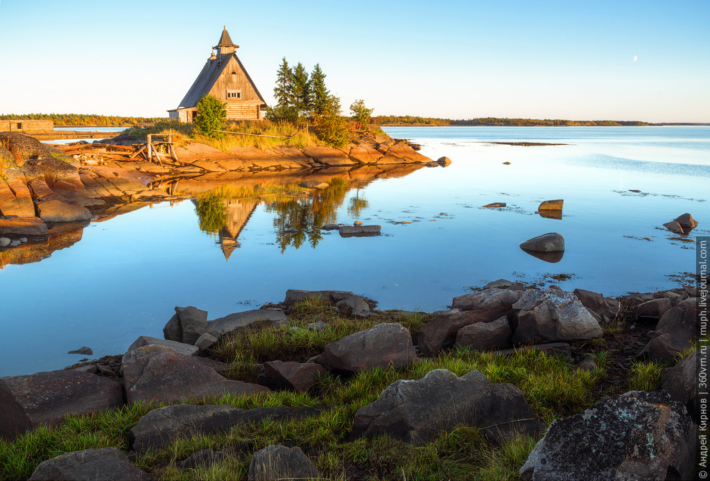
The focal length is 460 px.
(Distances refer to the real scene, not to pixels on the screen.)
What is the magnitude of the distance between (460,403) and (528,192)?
26.3m

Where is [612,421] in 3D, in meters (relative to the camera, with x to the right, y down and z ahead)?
(1.93, 1.35, 3.47)

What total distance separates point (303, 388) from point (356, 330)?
7.30 feet

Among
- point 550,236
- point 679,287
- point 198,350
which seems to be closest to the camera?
point 198,350

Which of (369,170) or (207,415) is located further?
(369,170)

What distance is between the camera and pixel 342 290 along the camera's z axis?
37.1 feet

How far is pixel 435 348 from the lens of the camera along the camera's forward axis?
7.28m

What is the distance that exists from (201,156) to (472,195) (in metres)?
21.5

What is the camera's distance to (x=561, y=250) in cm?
1523

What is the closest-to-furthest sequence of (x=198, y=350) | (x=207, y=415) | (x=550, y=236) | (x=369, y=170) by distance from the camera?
1. (x=207, y=415)
2. (x=198, y=350)
3. (x=550, y=236)
4. (x=369, y=170)

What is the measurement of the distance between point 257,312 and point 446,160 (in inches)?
1694

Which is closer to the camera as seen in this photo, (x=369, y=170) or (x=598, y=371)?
(x=598, y=371)

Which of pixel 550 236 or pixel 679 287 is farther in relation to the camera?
pixel 550 236

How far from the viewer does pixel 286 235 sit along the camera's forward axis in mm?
17422

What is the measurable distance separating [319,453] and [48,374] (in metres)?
3.61

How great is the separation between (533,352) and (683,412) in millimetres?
2595

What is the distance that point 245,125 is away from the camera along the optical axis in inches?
1757

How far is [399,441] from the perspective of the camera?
4246 mm

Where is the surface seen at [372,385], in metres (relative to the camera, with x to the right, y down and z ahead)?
(0.22, 1.78, 5.69)

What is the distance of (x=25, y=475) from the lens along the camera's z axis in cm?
392

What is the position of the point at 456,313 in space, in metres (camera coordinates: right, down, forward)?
(1.66, 1.20, 7.59)

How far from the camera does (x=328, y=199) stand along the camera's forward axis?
25.3 m

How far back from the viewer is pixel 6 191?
17.6 metres
